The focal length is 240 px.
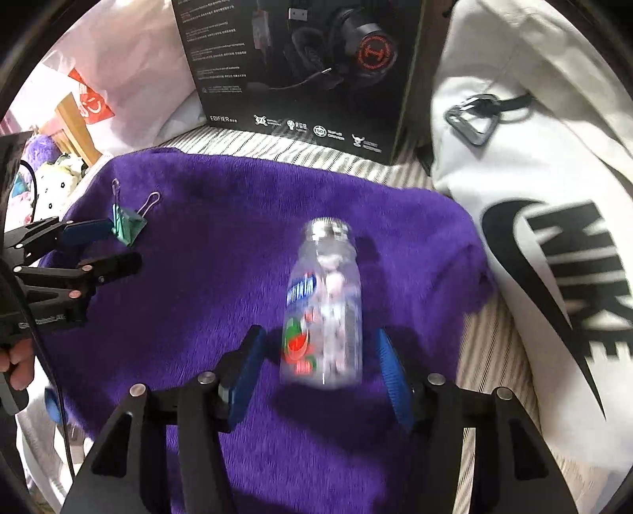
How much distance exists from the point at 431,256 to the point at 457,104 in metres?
0.10

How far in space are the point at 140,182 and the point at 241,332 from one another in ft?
0.58

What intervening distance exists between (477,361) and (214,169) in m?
0.22

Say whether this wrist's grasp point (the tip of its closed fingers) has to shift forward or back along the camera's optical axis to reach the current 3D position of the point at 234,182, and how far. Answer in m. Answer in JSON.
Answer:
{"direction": "forward", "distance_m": 0.023}

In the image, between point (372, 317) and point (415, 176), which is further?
point (415, 176)

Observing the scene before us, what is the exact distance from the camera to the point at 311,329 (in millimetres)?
95

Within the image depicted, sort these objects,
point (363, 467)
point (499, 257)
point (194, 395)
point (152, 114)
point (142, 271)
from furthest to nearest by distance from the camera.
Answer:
point (152, 114) > point (142, 271) > point (499, 257) > point (363, 467) > point (194, 395)

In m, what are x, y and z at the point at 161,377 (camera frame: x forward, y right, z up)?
(0.115, -0.099, -0.067)

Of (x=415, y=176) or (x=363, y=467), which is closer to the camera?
(x=363, y=467)

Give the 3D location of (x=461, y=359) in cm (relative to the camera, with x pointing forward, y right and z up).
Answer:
(12.4, 8.6, -5.5)

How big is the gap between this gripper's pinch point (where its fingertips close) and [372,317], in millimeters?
29

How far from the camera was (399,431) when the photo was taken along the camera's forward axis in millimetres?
102

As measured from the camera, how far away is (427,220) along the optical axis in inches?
4.87

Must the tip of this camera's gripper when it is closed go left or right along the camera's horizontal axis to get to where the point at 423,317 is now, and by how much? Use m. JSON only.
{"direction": "right", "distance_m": 0.053}

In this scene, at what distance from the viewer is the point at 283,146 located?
8.06 inches

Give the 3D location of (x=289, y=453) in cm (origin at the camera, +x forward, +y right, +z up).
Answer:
(9.9, -1.7, -9.6)

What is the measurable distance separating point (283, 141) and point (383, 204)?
0.14 metres

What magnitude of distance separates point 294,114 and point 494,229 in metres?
0.18

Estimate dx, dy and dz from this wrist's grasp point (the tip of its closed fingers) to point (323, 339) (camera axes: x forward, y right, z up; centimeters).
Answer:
(-3.8, 0.0, 0.9)

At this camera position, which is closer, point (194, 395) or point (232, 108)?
point (194, 395)

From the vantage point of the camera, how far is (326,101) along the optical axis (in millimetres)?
158

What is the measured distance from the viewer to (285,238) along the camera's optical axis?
0.15 metres

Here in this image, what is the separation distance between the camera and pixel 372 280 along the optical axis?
138mm

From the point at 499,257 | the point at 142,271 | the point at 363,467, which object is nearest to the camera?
the point at 363,467

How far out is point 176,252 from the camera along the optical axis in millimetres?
152

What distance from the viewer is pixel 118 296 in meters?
0.14

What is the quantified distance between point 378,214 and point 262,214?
77mm
